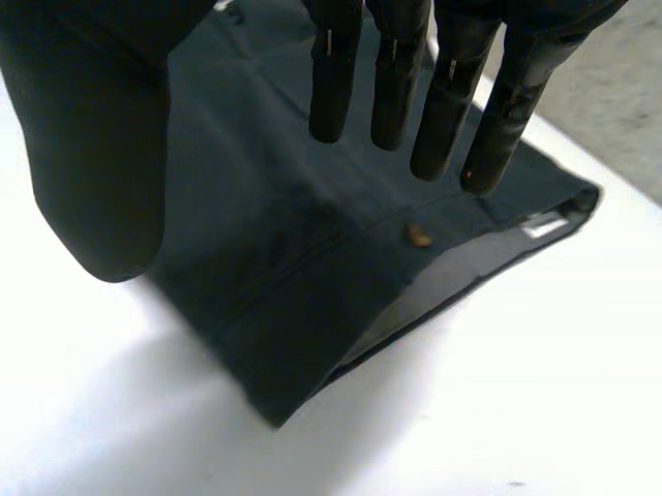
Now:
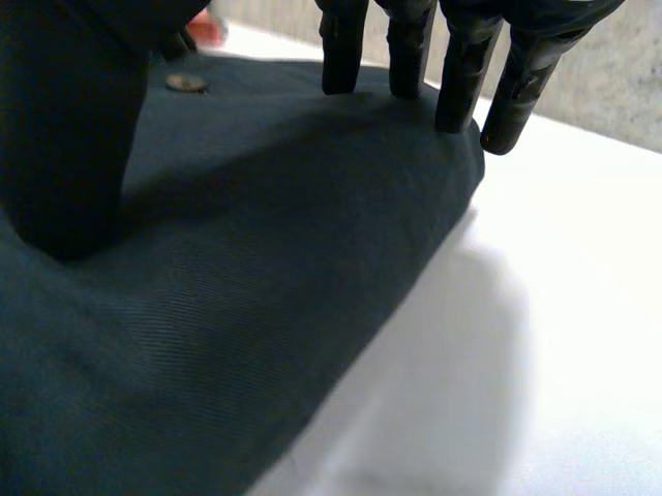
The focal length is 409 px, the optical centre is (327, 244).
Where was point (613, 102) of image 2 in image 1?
[601, 129]
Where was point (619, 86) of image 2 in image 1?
[609, 118]
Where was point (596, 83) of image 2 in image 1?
[595, 111]
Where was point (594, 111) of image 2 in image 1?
[586, 131]
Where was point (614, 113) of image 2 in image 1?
[599, 137]
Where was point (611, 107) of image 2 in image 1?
[599, 133]
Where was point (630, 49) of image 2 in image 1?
[625, 93]
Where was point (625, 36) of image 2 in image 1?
[625, 83]
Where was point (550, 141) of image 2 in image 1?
[545, 143]
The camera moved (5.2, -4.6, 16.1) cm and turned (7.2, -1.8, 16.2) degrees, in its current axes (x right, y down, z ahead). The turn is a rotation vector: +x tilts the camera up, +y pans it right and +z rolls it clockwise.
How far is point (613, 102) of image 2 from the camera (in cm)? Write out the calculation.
Match in image 1: (601, 129)
Lens distortion: small
Corrected for the turn = (601, 129) rotated by (-7.2, 1.8, -16.2) degrees = (573, 109)
Disparity in x = 573 − 613 = -40 px
Pixels from centre = 573 − 327 = 246 px
Depth = (focal length × move right − pixels from centre × move ahead) / disparity = (409 × 5.2 − 246 × 16.1) / (-40) = (2126.8 − 3960.6) / (-40) = -1833.8 / (-40) = 45.8 cm
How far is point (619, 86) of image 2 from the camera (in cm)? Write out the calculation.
Match in image 1: (609, 118)
Lens distortion: small
Corrected for the turn = (609, 118) rotated by (-7.2, 1.8, -16.2) degrees = (577, 97)
Disparity in x = 577 − 619 = -42 px
Pixels from centre = 577 − 327 = 250 px
Depth = (focal length × move right − pixels from centre × move ahead) / disparity = (409 × 5.2 − 250 × 16.1) / (-42) = (2126.8 − 4025) / (-42) = -1898.2 / (-42) = 45.2 cm
